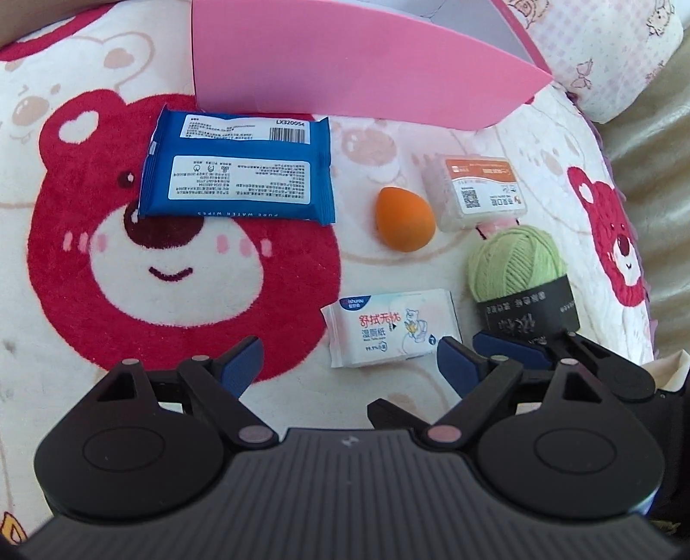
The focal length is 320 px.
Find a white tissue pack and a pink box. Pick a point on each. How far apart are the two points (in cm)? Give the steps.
White tissue pack: at (390, 328), depth ≈ 19.4 cm
Pink box: at (345, 73), depth ≈ 19.4 cm
Gap in the image plane ≈ 17.4 cm
Depth gap = 19.4 - 19.4 = 0.0 cm
Straight-line distance = √(gap in the image plane² + depth gap²) = √(17.4² + 0.0²) = 17.4 cm
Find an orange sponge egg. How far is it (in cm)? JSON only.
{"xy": [403, 218], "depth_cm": 21.2}
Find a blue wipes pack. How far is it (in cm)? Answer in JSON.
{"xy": [239, 174], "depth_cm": 18.6}
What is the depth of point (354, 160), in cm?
24.3
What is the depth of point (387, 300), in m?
0.20
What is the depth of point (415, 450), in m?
0.06
